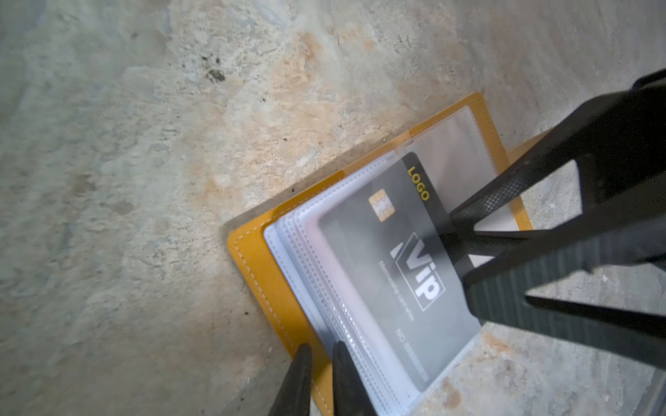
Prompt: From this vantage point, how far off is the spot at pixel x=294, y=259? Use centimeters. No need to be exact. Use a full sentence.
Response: The distance between the lens and the spot at pixel x=294, y=259 is 9 centimeters.

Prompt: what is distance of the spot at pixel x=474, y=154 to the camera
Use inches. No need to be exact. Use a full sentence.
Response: Relative to the camera, the spot at pixel x=474, y=154 sits at a depth of 5 inches.

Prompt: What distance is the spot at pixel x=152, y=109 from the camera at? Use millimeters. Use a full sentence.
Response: From the viewpoint of this photo, the spot at pixel x=152, y=109 is 88 millimeters away.

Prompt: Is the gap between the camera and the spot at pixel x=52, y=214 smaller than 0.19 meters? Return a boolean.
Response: true

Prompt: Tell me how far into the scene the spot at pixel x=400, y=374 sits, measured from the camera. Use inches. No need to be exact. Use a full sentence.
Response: The depth of the spot at pixel x=400, y=374 is 4 inches.

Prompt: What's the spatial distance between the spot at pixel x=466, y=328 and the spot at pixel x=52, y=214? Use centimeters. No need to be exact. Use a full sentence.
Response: The vector from the spot at pixel x=466, y=328 to the spot at pixel x=52, y=214 has a length of 17 centimeters.

